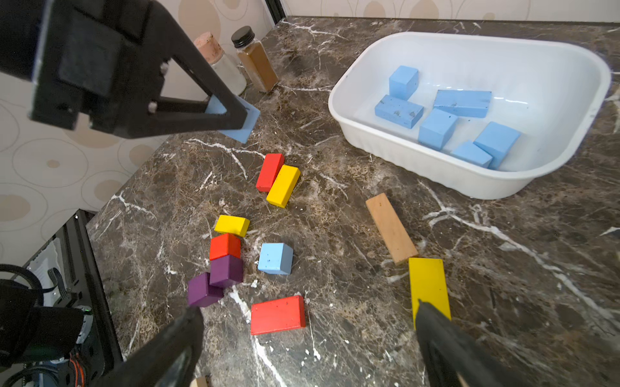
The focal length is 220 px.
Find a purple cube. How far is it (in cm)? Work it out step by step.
Position in the image: (203, 294)
Opposite edges: (195, 277), (209, 304)
Span in pixels = √((209 - 195)² + (304 - 277)²) = 30 px
Physical span ≈ 3.7 cm
Distance = focal length × physical span / span in pixels = 220 × 3.7 / 30 = 27.1 cm
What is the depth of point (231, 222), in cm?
32.4
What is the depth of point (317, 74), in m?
0.443
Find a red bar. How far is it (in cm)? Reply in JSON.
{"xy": [278, 315], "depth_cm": 23.8}
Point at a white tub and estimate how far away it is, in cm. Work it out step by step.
Position in the image: (547, 81)
Opposite edges: (462, 193), (473, 36)
Span in pixels = √((473 - 462)² + (193 - 36)²) = 157 px
Physical span ≈ 17.8 cm
Distance = focal length × physical span / span in pixels = 220 × 17.8 / 157 = 24.9 cm
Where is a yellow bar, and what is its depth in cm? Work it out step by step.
Position in the image: (289, 173)
Opposite edges: (274, 205), (293, 167)
Span in pixels = √((293 - 274)² + (205 - 167)²) = 42 px
Physical span ≈ 6.2 cm
Distance = focal length × physical span / span in pixels = 220 × 6.2 / 42 = 32.5 cm
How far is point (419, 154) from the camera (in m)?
0.222
